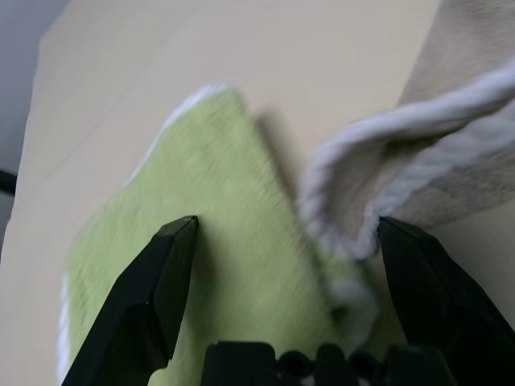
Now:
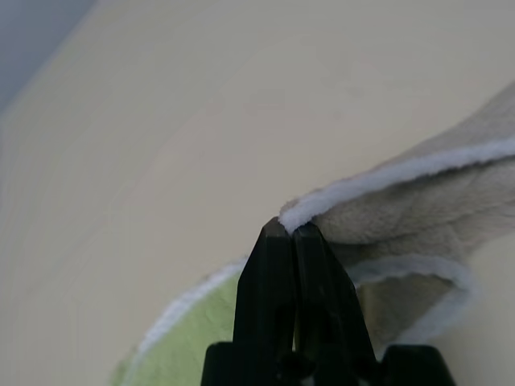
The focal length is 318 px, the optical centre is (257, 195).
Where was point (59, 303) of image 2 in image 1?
[64, 200]
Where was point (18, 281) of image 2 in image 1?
[37, 183]
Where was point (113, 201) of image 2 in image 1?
[122, 99]
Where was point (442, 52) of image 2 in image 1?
out of view
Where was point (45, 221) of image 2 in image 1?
[64, 128]
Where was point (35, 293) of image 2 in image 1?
[47, 193]
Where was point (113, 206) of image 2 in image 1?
[121, 104]
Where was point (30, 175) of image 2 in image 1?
[58, 90]
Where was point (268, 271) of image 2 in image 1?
on the gripper
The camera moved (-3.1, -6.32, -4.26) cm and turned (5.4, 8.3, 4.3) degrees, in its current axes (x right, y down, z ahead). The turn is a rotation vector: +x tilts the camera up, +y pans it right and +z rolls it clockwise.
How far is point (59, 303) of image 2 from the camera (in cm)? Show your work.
In image 1: (64, 200)
Lens distortion: small
Without the rotation = (64, 200) rotated by (-5.4, -8.3, -4.3) degrees = (-5, 250)
Parallax in x = -5 - 59 = -64 px
Pixels from centre = -5 - 257 = -262 px
Depth = (focal length * move right - pixels from centre * move ahead) / parallax = (318 * (-3.1) - (-262) * (-4.26)) / (-64) = (-985.8 - 1116.12) / (-64) = -2101.92 / (-64) = 32.8 cm
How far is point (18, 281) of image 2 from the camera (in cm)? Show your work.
In image 1: (37, 183)
Lens distortion: small
Without the rotation = (37, 183) rotated by (-5.4, -8.3, -4.3) degrees = (-39, 234)
Parallax in x = -39 - 18 = -57 px
Pixels from centre = -39 - 257 = -296 px
Depth = (focal length * move right - pixels from centre * move ahead) / parallax = (318 * (-3.1) - (-296) * (-4.26)) / (-57) = (-985.8 - 1260.96) / (-57) = -2246.76 / (-57) = 39.4 cm
